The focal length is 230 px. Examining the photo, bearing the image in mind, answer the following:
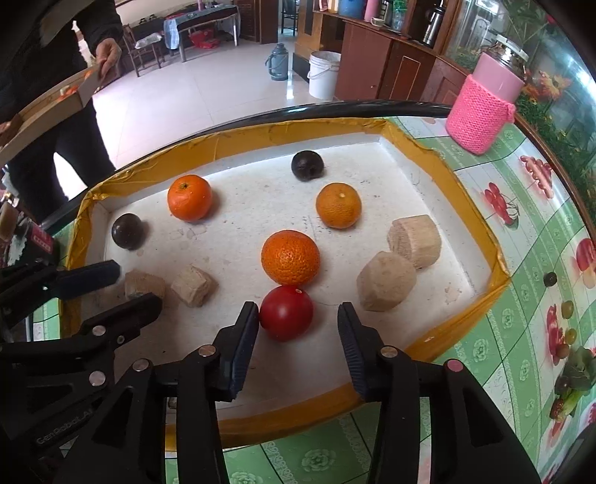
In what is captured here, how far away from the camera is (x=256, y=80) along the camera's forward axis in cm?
164.9

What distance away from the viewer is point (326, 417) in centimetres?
7.3

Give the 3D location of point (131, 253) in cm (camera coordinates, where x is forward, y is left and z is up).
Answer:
(14.7, 13.0, -0.4)

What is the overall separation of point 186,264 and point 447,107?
0.445 meters

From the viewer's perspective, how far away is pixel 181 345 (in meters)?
0.122

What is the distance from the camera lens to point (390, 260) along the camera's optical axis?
0.119 meters

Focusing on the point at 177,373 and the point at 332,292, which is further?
the point at 332,292

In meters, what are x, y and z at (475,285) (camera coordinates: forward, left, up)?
(0.139, -0.142, -0.030)

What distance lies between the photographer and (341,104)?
0.753 feet

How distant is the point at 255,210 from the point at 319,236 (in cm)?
5.1

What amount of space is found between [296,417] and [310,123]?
0.657 ft

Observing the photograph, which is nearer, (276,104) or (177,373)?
(177,373)

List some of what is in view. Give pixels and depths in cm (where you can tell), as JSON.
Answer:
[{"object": "cardboard box", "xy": [56, 99]}, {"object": "red tomato", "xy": [287, 312], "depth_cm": 10.9}, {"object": "green patterned tablecloth", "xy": [529, 298]}, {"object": "knitted sleeve", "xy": [479, 111]}]

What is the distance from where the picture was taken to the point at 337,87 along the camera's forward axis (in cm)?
132.5

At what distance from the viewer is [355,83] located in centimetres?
114.4

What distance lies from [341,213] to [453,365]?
110mm

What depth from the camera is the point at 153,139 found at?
4.214ft

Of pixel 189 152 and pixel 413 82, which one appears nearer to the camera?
pixel 189 152
